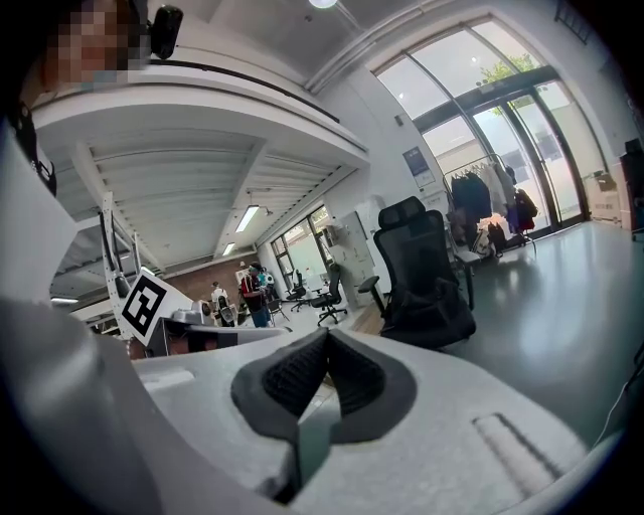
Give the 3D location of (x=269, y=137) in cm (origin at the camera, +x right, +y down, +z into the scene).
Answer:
(-60.3, -124.9, 136.5)

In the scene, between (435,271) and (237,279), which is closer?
(435,271)

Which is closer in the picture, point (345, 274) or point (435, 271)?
point (435, 271)

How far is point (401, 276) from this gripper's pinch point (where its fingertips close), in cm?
113.6

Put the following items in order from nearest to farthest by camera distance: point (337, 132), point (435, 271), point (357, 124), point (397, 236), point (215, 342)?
point (215, 342)
point (435, 271)
point (397, 236)
point (337, 132)
point (357, 124)

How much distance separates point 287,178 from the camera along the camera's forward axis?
275.9cm

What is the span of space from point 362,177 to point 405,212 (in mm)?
2163

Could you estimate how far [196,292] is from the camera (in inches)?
169.61

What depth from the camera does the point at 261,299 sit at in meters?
2.309

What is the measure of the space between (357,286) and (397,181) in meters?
2.119

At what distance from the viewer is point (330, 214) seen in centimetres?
356.5

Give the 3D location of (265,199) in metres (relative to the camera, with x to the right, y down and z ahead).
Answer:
(-1.360, -1.211, 3.239)

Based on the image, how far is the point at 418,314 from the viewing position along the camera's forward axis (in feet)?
2.316

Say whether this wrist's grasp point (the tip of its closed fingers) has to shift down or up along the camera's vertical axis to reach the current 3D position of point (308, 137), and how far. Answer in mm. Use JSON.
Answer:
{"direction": "up", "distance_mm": 1443}

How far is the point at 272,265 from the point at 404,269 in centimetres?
504.8

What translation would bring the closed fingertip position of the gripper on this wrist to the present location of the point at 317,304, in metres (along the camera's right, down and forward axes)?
(-0.138, 0.933, 2.728)

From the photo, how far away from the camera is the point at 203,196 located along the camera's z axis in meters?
2.099

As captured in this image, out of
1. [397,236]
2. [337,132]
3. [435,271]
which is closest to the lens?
[435,271]

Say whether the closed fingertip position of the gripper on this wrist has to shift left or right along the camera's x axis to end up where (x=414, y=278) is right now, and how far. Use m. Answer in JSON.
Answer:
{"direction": "right", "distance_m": 0.654}

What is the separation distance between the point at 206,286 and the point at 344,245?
5.029m

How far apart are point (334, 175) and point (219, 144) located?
2331 millimetres

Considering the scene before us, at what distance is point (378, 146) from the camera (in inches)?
96.86

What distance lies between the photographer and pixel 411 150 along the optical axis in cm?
212.5

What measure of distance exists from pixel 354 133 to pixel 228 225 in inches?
136.51

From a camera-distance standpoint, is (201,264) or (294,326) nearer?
(294,326)

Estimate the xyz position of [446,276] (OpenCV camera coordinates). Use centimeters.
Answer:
(81.5, 15.7, 86.5)

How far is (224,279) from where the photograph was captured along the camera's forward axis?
197.73 inches
